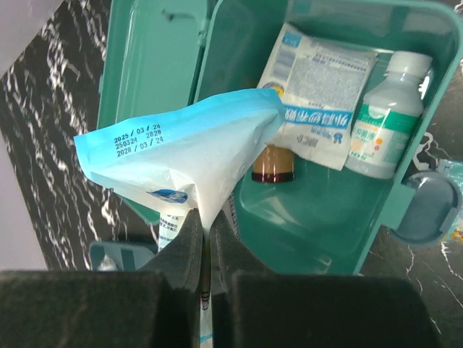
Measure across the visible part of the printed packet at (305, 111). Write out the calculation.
Physical size ≈ 10.2 cm
Edge pixels: (292, 151), (328, 41)
Apparent size = sqrt((328 - 292)^2 + (151 - 41)^2) = 116 px
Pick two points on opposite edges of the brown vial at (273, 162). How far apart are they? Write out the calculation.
Physical size ≈ 3.7 cm
Edge pixels: (273, 145), (273, 183)
Apparent size = 183 - 145 = 38 px
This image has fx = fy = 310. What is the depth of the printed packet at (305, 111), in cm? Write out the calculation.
Distance from the camera = focal length * physical size / apparent size = 310 * 10.2 / 116 = 27.3 cm
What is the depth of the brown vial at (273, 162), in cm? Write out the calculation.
Distance from the camera = focal length * physical size / apparent size = 310 * 3.7 / 38 = 30.2 cm
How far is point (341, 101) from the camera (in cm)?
27.6
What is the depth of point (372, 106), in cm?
25.2
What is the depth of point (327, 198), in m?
0.326
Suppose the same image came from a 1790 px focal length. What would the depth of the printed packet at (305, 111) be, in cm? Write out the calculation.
Distance from the camera = focal length * physical size / apparent size = 1790 * 10.2 / 116 = 157.4 cm
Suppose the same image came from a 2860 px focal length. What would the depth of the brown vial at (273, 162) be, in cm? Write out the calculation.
Distance from the camera = focal length * physical size / apparent size = 2860 * 3.7 / 38 = 278.5 cm
